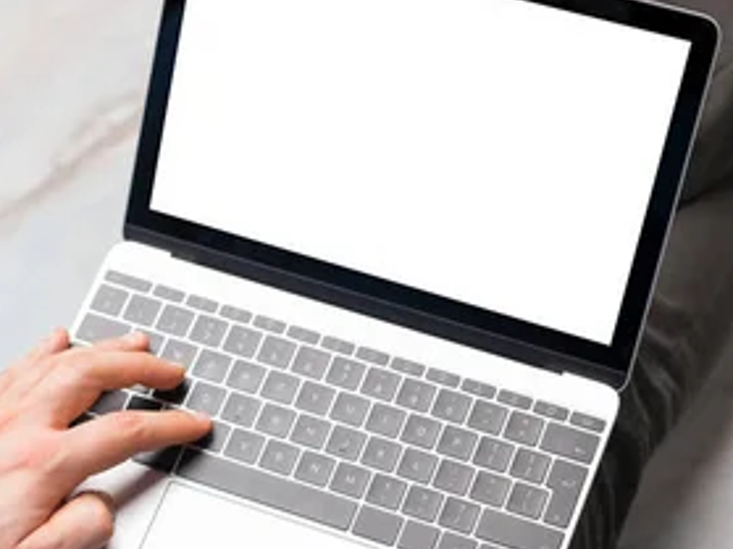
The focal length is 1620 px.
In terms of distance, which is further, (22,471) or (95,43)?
(95,43)

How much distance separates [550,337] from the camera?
84 cm

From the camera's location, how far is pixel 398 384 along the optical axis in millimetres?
849

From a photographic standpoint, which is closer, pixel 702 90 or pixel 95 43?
pixel 702 90

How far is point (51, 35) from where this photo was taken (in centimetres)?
118

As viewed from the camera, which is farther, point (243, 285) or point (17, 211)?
point (17, 211)

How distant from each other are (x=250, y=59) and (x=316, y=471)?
0.22 meters

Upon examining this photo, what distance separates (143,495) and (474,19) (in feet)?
0.96

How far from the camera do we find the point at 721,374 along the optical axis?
3.50ft

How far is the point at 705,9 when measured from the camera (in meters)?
1.02

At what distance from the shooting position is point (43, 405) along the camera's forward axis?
80 cm

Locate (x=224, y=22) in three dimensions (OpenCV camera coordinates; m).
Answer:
(-0.07, -0.13, 0.83)

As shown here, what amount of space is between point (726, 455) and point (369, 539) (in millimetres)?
319

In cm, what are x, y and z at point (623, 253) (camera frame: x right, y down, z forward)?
(13, -1, 82)

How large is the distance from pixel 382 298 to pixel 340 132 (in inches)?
3.5

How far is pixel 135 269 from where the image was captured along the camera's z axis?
88cm

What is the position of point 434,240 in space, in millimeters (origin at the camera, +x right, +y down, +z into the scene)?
(35, -18, 845)

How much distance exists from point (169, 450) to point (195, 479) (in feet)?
0.07

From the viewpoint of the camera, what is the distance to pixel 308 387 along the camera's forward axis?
85 cm

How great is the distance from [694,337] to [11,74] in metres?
0.53

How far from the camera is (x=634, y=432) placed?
90 centimetres
